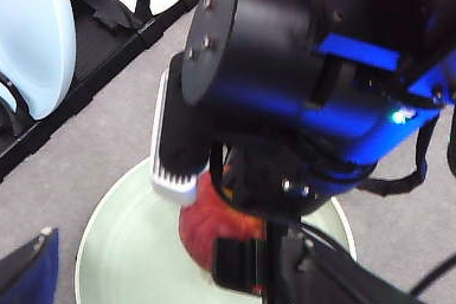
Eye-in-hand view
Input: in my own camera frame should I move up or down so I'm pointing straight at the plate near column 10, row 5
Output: Up
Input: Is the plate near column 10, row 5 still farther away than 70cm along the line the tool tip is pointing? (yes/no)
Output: No
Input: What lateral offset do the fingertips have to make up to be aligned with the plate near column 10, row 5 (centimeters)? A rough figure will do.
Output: Left by 15cm
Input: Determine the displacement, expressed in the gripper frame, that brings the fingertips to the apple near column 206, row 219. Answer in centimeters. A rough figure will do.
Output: Right by 2cm / down by 10cm / forward by 19cm
